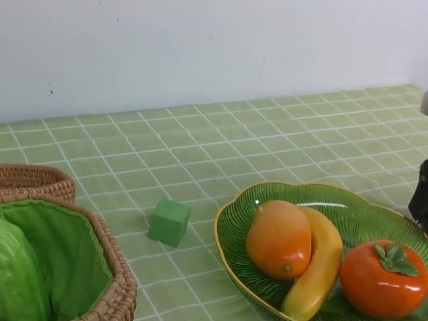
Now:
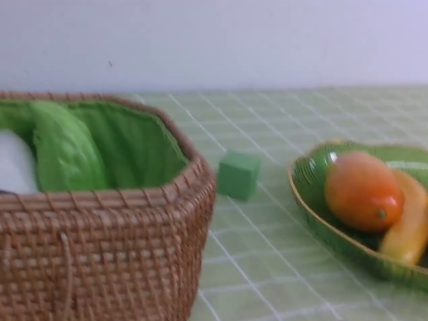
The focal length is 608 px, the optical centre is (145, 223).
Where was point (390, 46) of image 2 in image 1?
[323, 57]
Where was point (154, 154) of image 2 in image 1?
[81, 249]
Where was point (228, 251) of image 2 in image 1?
[156, 307]
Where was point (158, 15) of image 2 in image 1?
[94, 46]
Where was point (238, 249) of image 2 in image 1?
[166, 302]
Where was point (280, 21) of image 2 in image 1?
[215, 43]
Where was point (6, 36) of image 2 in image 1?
out of view
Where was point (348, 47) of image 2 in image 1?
[282, 61]
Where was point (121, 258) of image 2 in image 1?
out of view
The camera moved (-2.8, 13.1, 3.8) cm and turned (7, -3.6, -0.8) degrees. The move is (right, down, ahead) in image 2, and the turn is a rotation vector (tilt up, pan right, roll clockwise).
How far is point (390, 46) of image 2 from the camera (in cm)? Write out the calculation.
In image 1: (323, 57)
Lens distortion: small
With the camera's turn undone = (323, 57) rotated by (-7, 3.6, 0.8) degrees = (362, 135)
Shift in y = 135 - 46 = 89 px
Pixels from centre = 135 - 223 = -88 px
Depth = (focal length * move down - pixels from centre * move ahead) / shift = (608 * 13.1 - (-88) * 3.8) / 89 = (7964.8 - (-334.4)) / 89 = 8299.2 / 89 = 93.2 cm
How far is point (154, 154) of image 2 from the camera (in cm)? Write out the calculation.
In image 1: (81, 249)
Lens distortion: small
With the camera's turn undone = (81, 249) rotated by (-7, 3.6, 0.8) degrees = (118, 323)
Shift in y = 323 - 154 = 169 px
Pixels from centre = 323 - 223 = 100 px
Depth = (focal length * move down - pixels from centre * move ahead) / shift = (608 * 13.1 - 100 * 3.8) / 169 = (7964.8 - 380) / 169 = 7584.8 / 169 = 44.9 cm
